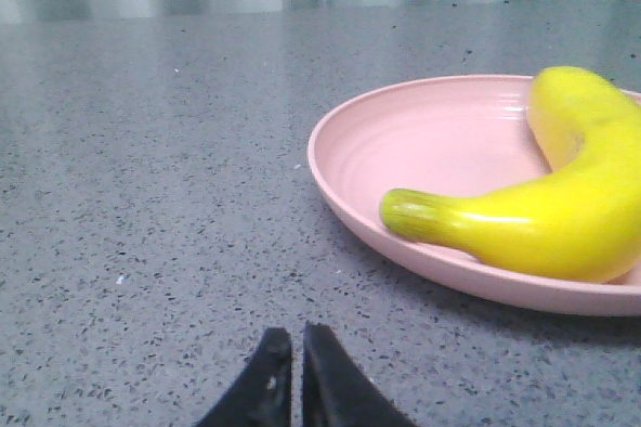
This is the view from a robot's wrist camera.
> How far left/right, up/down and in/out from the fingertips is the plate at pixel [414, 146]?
6.9 cm to the right, 1.5 cm up, 19.8 cm forward.
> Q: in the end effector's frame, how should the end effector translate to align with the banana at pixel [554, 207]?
8.7 cm to the right, 1.9 cm up.
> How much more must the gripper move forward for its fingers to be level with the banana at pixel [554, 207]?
About 7.1 cm.
